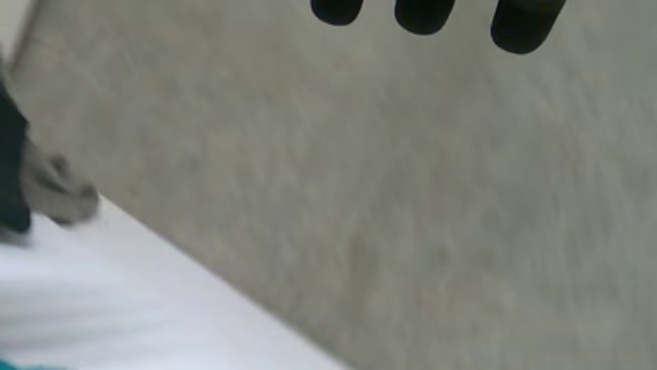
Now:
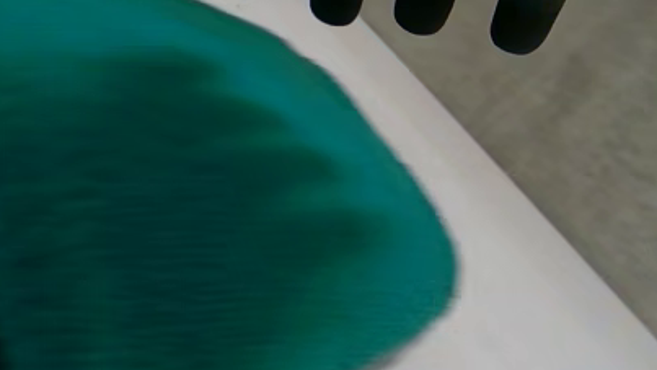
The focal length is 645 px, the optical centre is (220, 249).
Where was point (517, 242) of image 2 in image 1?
out of view
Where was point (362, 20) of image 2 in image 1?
[170, 244]
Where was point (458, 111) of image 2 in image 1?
[276, 309]
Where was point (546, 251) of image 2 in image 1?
out of view
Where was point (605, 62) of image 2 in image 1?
[381, 241]
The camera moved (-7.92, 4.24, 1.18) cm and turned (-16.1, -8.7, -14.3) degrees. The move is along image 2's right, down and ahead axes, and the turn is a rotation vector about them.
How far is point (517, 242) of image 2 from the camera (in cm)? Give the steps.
Same point in image 1: out of view, so can't triangulate
Depth by eye ≈ 50.2 cm
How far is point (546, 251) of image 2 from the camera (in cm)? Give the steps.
Same point in image 1: out of view, so can't triangulate
Depth by eye ≈ 54.3 cm
